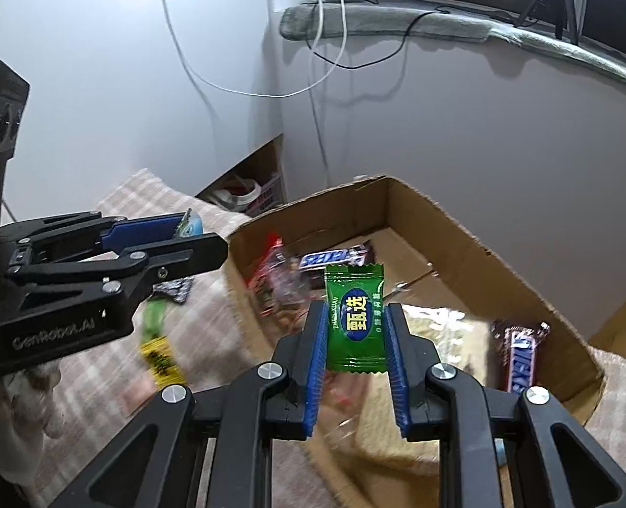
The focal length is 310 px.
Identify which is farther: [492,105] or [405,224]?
[492,105]

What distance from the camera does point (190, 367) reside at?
0.763ft

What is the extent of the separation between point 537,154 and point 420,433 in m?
0.548

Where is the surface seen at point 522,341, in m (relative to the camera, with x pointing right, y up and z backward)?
(0.130, -0.059, -0.163)

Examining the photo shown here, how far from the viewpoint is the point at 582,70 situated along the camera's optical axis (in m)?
0.279

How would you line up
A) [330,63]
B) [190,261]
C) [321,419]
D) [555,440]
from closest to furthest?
[555,440] → [190,261] → [321,419] → [330,63]

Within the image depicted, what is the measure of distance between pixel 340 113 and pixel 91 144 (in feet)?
1.609

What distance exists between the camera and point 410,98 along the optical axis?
506 mm

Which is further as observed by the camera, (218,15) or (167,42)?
(218,15)

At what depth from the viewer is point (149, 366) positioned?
0.232m

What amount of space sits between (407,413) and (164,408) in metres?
0.059

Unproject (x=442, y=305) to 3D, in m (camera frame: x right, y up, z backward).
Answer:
(0.106, -0.045, -0.243)

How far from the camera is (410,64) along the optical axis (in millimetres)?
461

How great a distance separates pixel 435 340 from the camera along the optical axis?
0.185 m

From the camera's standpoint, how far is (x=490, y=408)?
6.2 cm

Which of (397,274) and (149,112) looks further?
(149,112)

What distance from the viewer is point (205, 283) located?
0.948ft

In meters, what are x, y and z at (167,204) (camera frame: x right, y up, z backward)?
(-0.192, 0.061, -0.379)

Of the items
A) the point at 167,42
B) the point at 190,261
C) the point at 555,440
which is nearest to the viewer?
the point at 555,440

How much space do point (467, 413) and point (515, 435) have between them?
0.018m

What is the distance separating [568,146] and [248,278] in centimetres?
52.8

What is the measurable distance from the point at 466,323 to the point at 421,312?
0.032 meters

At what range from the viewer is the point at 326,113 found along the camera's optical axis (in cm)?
63.9
